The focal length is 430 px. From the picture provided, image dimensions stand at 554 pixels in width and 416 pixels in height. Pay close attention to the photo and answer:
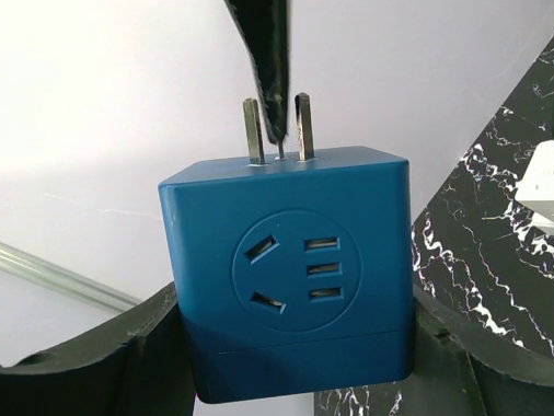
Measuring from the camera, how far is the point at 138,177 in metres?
0.72

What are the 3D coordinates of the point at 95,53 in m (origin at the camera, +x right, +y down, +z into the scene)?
(-0.259, -0.221, 0.640)

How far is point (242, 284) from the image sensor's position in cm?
10.1

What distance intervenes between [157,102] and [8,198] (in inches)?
12.63

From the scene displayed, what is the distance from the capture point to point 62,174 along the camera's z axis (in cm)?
72.8

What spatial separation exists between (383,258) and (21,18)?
2.298 ft

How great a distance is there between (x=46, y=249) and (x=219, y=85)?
1.454 feet

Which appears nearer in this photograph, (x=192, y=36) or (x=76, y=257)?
(x=192, y=36)

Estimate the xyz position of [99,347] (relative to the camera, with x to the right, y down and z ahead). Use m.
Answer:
(-0.034, 0.027, 0.083)

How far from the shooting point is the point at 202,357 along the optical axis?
4.16 inches

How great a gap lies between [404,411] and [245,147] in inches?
17.62

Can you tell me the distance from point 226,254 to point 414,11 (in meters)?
0.61

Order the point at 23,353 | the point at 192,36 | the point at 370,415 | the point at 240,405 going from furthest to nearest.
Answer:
the point at 240,405
the point at 23,353
the point at 192,36
the point at 370,415

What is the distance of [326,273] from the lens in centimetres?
10.1

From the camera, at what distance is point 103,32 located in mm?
628

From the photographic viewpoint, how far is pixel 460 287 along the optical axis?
52.5cm

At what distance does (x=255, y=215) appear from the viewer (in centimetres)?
9.7

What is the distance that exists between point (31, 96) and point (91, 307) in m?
0.38

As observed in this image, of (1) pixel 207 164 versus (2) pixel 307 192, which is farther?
(1) pixel 207 164

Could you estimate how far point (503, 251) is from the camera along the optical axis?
0.48 metres

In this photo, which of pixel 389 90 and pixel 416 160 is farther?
pixel 416 160

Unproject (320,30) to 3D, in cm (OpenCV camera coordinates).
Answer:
(6.2, -25.1, 61.2)

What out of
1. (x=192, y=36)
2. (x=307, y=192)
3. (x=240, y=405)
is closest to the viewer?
(x=307, y=192)
